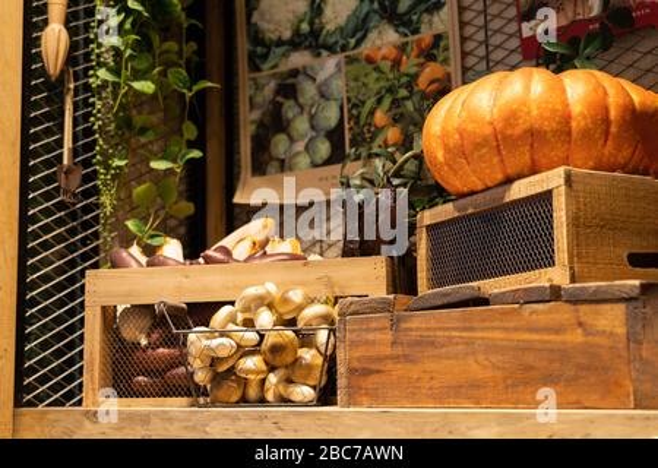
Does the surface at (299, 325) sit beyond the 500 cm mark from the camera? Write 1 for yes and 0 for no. 0
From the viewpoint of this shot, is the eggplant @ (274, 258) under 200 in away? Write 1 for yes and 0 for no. 1
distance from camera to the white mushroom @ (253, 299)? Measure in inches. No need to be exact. 80
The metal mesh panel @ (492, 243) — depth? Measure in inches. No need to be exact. 74
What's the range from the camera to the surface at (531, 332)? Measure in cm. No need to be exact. 173
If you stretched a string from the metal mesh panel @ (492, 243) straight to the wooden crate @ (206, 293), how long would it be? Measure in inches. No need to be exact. 18
